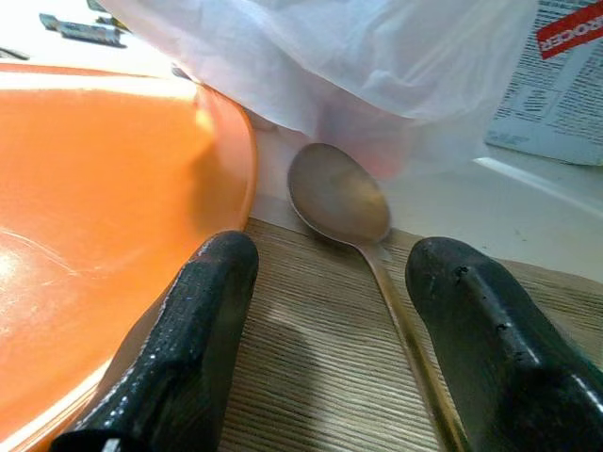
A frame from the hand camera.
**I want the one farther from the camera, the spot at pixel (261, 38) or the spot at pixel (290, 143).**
The spot at pixel (290, 143)

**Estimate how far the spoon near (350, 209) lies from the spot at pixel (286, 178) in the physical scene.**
3 centimeters

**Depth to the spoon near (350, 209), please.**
15 centimeters

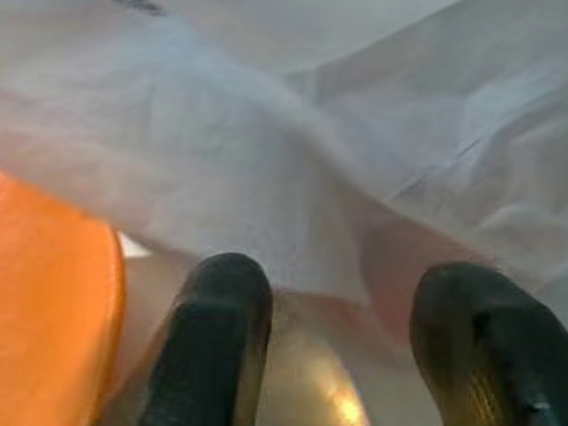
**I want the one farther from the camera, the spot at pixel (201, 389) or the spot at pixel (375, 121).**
The spot at pixel (375, 121)

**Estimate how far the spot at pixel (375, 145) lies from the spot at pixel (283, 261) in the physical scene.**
4 centimeters

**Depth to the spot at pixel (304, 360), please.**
14 centimeters

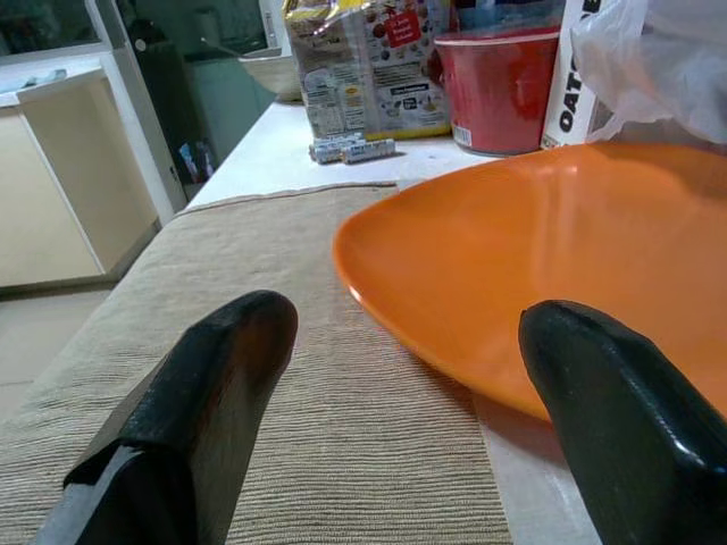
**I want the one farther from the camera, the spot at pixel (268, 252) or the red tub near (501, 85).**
The red tub near (501, 85)

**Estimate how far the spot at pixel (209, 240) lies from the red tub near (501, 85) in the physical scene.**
23 centimeters

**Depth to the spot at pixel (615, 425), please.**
7 centimeters

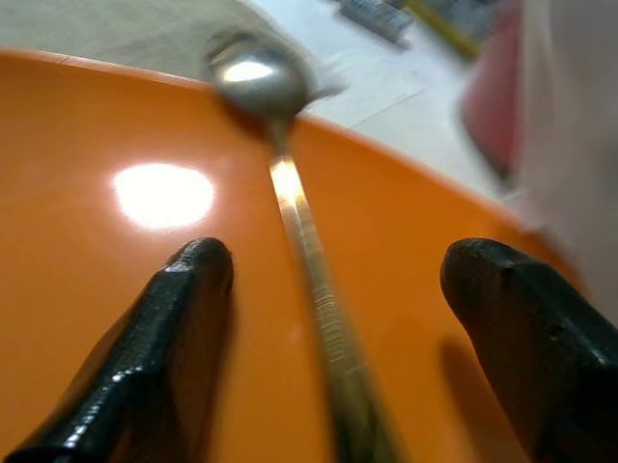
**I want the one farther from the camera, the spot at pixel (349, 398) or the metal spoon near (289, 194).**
The metal spoon near (289, 194)

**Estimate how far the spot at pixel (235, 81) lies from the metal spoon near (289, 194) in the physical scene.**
5 centimeters

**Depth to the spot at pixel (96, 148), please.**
12 centimeters

